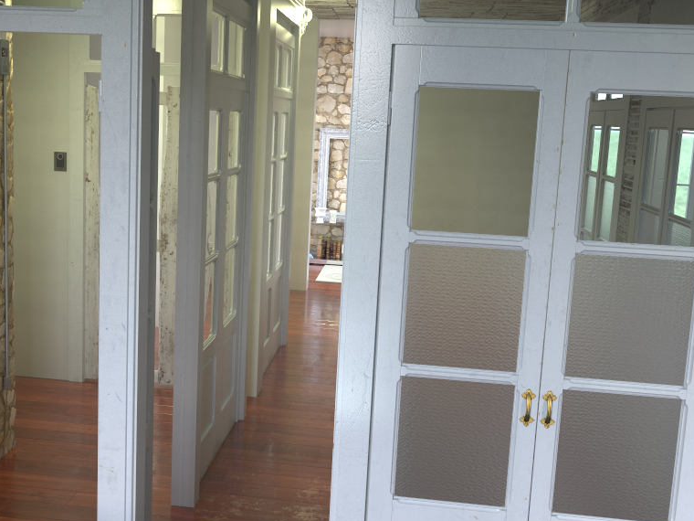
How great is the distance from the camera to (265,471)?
4506 millimetres

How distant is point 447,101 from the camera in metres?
2.46

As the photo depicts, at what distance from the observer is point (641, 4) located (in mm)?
2374

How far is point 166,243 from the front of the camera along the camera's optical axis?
5.55 metres

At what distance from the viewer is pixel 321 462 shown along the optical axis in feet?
15.3

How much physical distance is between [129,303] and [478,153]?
1223mm

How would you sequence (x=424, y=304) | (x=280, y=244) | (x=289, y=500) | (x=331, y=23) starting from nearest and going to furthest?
(x=424, y=304) < (x=289, y=500) < (x=280, y=244) < (x=331, y=23)

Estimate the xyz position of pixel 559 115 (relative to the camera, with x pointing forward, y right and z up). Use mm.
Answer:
(2432, 631, 432)

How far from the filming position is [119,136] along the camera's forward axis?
8.32 ft

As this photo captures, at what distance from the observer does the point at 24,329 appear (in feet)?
18.7

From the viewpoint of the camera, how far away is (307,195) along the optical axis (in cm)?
897

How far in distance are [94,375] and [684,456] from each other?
428 cm

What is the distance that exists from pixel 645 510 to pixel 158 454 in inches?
112

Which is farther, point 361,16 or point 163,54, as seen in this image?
point 163,54

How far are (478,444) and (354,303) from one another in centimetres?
60

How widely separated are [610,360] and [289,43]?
439cm

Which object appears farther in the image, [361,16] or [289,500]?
[289,500]

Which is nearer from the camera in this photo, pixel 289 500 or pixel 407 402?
pixel 407 402

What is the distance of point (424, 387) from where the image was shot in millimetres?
2624

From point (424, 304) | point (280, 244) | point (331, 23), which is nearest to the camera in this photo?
point (424, 304)

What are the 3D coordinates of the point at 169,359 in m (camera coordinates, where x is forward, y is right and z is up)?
(5.69, -1.26, -0.70)

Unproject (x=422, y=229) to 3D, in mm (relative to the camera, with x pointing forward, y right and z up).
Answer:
(2536, 234, 96)

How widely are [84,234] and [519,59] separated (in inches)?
155
